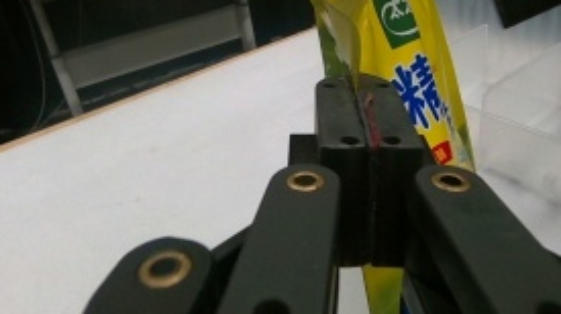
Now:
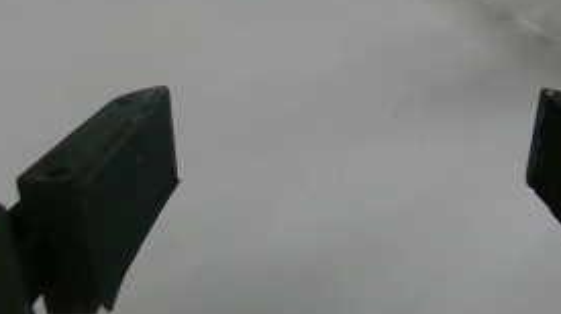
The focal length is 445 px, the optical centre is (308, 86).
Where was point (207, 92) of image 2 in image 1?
hidden
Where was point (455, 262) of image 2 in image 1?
out of view
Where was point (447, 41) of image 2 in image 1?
hidden
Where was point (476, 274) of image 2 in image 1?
out of view
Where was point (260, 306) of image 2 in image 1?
out of view
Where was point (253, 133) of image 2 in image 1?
hidden
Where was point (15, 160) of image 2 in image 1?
out of view
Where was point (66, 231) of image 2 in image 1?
on the gripper
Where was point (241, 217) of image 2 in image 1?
out of view
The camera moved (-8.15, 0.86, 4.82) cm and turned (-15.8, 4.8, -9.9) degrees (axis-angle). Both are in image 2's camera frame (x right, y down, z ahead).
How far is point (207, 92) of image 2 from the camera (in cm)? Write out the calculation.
Same point in image 1: hidden, so can't triangulate
Depth by eye ≈ 24.7 cm
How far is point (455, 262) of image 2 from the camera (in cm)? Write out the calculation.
Same point in image 1: out of view, so can't triangulate
Depth by eye ≈ 18.4 cm
